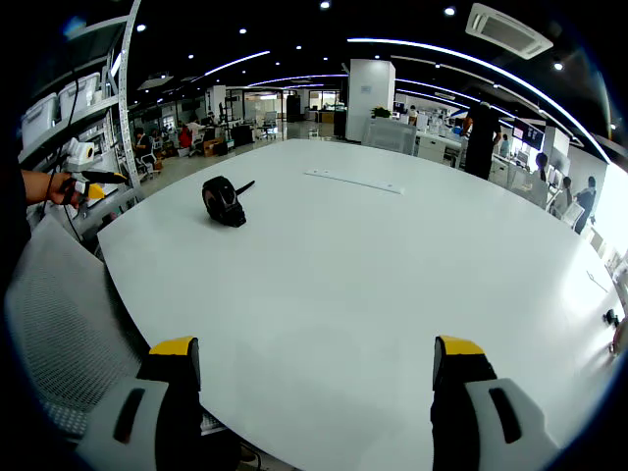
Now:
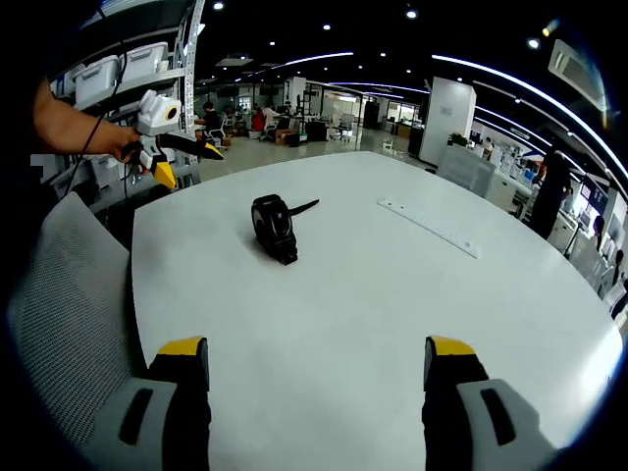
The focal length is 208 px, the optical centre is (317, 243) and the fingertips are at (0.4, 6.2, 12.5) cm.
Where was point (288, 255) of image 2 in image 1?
[239, 220]
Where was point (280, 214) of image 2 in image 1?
[226, 186]
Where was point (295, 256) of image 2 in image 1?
[244, 219]
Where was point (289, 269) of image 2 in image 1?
[241, 230]
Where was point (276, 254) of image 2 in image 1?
[228, 222]
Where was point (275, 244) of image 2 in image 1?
[226, 212]
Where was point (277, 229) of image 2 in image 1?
[225, 199]
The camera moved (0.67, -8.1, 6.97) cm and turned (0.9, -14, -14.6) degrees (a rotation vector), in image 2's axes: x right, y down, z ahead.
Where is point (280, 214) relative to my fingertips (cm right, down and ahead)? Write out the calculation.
Same point in image 1: (226, 186)
Lens distortion: too large to triangulate
Depth by eye ≈ 30.1 cm
Right of the camera ≈ -5.5 cm
Down from the camera ≈ -4.3 cm
From the fingertips = (right, down, depth) - fingertips = (-5.5, -4.3, 30.1) - (0.4, 6.2, 12.5) = (-5.9, -10.5, 17.6) cm
Would the fingertips close on that exact spot? no
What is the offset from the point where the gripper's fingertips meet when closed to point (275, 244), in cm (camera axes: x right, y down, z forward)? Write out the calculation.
Same point in image 1: (226, 212)
Lens distortion: too large to triangulate
Depth by eye ≈ 31.3 cm
Right of the camera = (x - centre x) * depth / focal length = (275 - 317) * 31.3 / 208 = -6.3 cm
Down from the camera = (y - centre y) * depth / focal length = (244 - 243) * 31.3 / 208 = 0.2 cm
From the fingertips = (right, down, depth) - fingertips = (-6.3, 0.2, 31.3) - (0.4, 6.2, 12.5) = (-6.7, -6.0, 18.8) cm
Would the fingertips close on that exact spot? no
